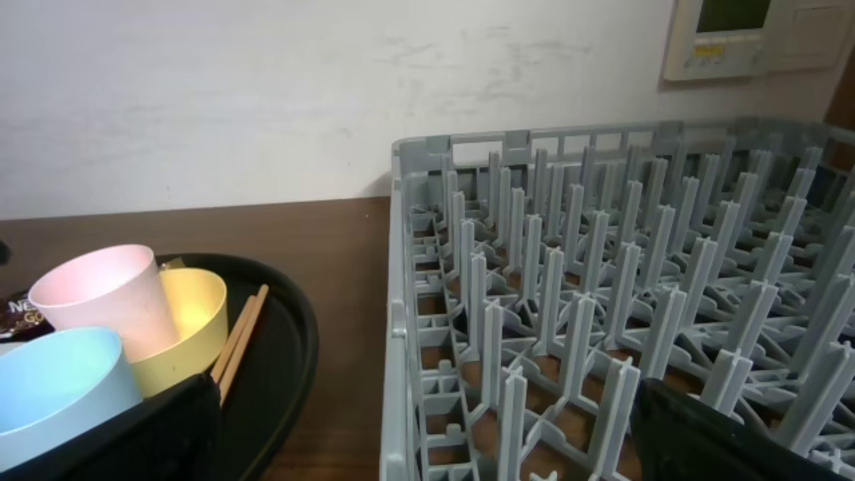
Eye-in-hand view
With columns numbered from the right edge, is the column shift that would bring the bowl @ (67, 376) to the centre positive or negative?
Negative
Would the part of the shallow black tray @ (274, 378) survive a crop that discards the left half of the image?
No
